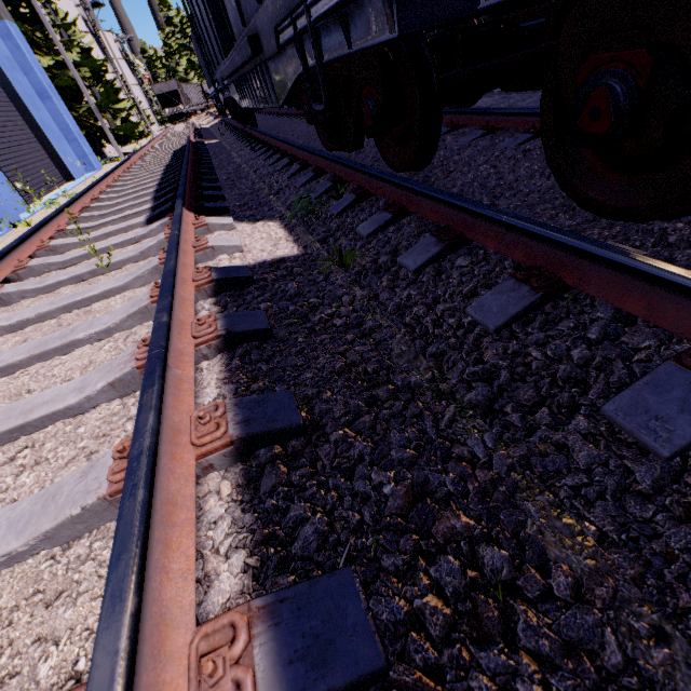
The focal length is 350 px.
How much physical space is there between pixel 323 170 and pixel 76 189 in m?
11.6

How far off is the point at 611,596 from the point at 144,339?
2.10 m

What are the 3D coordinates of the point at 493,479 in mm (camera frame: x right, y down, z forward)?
(500, 453, 1164)

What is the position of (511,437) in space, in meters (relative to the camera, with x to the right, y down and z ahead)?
(0.61, 0.34, 1.27)

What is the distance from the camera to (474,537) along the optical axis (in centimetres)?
103

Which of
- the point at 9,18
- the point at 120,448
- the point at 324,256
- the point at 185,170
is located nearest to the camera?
the point at 120,448

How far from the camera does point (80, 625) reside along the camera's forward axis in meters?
1.01

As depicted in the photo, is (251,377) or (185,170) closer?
(251,377)

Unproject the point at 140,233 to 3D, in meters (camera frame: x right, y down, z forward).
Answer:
(-2.46, -1.34, 4.16)

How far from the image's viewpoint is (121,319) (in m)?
2.38

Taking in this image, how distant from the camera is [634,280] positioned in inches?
54.9

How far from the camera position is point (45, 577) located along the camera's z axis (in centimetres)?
116

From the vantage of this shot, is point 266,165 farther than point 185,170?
Yes

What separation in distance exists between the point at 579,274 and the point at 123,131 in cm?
2379

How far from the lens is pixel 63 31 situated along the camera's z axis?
2127 centimetres

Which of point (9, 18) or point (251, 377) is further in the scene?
point (9, 18)

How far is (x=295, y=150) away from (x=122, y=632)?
21.9 ft

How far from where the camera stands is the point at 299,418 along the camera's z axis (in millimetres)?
1371

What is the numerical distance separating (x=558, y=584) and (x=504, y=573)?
13 cm

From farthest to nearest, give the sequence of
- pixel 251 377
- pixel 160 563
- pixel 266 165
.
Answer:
pixel 266 165 > pixel 251 377 > pixel 160 563

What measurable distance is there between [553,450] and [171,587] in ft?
4.00

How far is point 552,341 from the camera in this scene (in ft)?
4.90

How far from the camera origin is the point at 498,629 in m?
0.86
